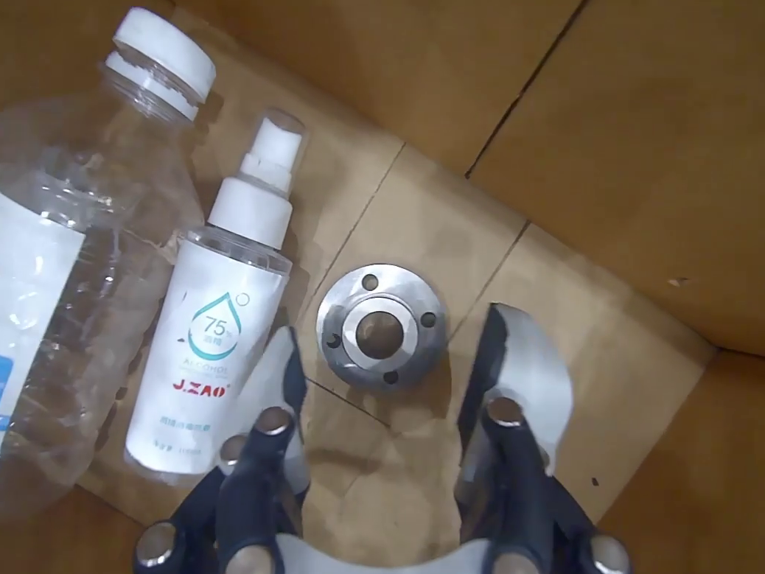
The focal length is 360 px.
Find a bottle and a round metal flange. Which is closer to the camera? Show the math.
Bottle: at (229, 278), depth ≈ 11.9 cm
Round metal flange: at (379, 322), depth ≈ 15.4 cm
Comparison: 11.9 < 15.4
Answer: bottle
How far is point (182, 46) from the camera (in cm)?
11.2
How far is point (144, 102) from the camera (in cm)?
11.5
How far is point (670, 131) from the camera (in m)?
0.070
